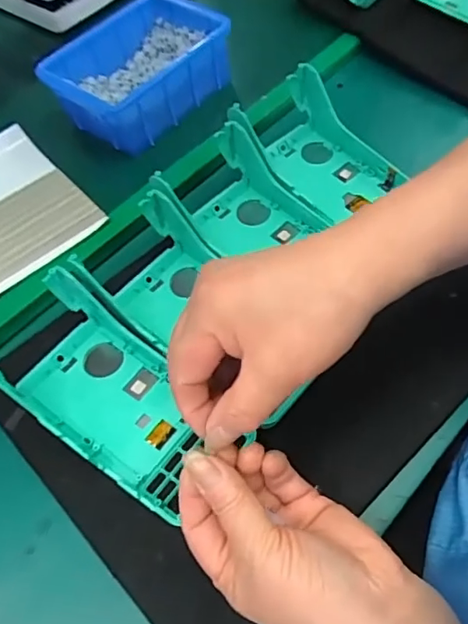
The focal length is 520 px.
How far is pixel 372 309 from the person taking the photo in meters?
0.22

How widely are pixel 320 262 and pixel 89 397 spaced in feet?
0.66

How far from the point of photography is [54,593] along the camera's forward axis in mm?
385

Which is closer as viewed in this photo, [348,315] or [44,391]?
[348,315]

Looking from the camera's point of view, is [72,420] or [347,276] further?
[72,420]

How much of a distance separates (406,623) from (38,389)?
0.866ft

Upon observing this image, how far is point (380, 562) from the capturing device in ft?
0.75

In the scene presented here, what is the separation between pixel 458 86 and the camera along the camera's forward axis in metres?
0.48

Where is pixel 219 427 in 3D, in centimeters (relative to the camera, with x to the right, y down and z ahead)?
(-0.6, 5.5, 24.3)

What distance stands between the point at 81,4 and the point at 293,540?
1.923ft

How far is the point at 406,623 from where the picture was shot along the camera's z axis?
211 millimetres

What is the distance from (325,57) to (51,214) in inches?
11.53

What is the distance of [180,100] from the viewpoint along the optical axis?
473 millimetres

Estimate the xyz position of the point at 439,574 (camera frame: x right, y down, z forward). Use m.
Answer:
(0.142, 0.181, 0.330)

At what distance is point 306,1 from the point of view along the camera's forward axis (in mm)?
539

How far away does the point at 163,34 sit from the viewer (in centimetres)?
51.3

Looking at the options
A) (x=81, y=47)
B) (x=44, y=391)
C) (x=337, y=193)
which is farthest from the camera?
(x=81, y=47)

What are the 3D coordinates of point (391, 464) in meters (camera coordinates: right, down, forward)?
(0.099, 0.096, 0.309)

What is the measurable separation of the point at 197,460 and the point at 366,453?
0.12 metres

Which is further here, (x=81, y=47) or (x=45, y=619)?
(x=81, y=47)

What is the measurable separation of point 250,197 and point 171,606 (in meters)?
0.30

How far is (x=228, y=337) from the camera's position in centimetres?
22.4

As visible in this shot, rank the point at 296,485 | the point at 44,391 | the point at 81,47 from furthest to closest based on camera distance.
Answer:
the point at 81,47 → the point at 44,391 → the point at 296,485
